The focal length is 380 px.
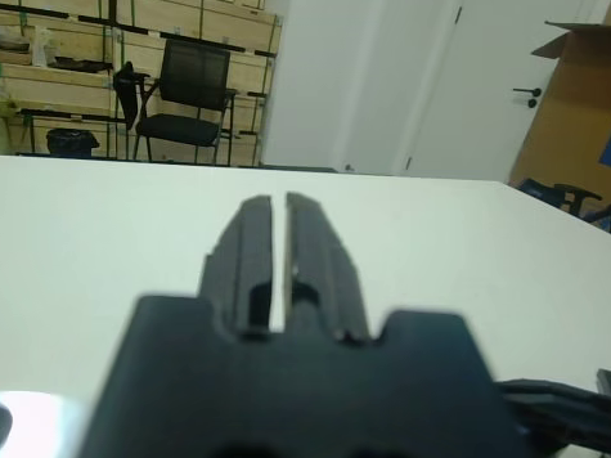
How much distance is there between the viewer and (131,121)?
2.311 meters

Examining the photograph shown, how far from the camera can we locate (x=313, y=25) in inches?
107.19

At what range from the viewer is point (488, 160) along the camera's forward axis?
2.939 meters

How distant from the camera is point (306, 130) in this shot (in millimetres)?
3046

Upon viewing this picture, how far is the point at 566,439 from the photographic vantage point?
9.27 inches

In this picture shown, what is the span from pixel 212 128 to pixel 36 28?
3.943ft

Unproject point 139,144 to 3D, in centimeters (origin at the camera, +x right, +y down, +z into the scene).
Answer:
(-114.3, -58.2, 254.0)

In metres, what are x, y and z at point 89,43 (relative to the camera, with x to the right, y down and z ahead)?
(-1.385, -1.195, 2.343)

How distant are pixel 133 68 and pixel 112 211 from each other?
7.795ft

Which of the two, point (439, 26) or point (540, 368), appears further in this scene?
point (439, 26)

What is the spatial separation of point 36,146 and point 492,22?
129.14 inches

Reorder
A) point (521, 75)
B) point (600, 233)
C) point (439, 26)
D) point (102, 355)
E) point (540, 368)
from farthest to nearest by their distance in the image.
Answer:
point (439, 26), point (521, 75), point (600, 233), point (540, 368), point (102, 355)

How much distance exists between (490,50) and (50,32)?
3.006 metres

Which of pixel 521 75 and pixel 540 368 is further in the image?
pixel 521 75

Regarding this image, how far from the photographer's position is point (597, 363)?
0.386m

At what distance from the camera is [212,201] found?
55.7 cm

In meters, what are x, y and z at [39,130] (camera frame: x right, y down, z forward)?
(-1.662, -0.617, 2.251)

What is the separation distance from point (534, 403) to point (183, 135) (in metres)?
2.253

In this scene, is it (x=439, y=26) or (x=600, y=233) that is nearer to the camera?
(x=600, y=233)

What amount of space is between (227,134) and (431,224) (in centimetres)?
243.1

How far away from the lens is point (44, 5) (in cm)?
216.2

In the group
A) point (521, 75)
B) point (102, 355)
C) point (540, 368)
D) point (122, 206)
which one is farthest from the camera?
point (521, 75)

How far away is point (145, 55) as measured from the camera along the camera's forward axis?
8.036 feet
